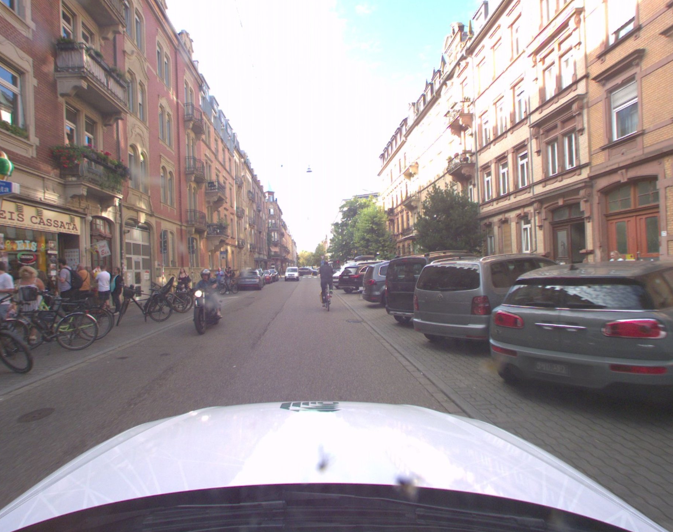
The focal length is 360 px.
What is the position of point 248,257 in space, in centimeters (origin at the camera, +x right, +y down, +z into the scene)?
(-1194, -114, 4653)

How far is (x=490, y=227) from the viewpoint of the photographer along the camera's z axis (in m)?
25.0

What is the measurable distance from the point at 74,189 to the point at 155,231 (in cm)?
709

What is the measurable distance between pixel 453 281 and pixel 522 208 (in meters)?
17.0

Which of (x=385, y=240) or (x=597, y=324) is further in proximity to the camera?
(x=385, y=240)

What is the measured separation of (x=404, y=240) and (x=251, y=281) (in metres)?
24.9

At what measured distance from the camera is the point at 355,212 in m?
56.5

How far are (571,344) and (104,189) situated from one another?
46.8 feet

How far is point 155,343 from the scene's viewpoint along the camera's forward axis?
7173 millimetres

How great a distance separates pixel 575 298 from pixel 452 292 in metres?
2.00

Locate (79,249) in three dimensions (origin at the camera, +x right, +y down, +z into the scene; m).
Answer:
(-9.13, -0.58, 11.87)

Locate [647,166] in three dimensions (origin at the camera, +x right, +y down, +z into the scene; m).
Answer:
(10.69, -3.42, 13.51)

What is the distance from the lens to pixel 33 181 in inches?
388

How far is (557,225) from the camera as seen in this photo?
725 inches

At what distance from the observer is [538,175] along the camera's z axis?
1917 cm

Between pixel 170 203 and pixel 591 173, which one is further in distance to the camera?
pixel 170 203

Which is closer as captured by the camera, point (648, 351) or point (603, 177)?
point (648, 351)

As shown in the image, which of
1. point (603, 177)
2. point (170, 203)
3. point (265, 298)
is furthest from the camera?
point (170, 203)

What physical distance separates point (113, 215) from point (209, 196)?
1379 cm

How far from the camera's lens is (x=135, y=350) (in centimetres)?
662

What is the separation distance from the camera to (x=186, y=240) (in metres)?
22.6

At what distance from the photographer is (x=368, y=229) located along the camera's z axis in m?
44.7

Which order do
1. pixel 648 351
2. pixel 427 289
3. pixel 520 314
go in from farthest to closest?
pixel 427 289 → pixel 520 314 → pixel 648 351
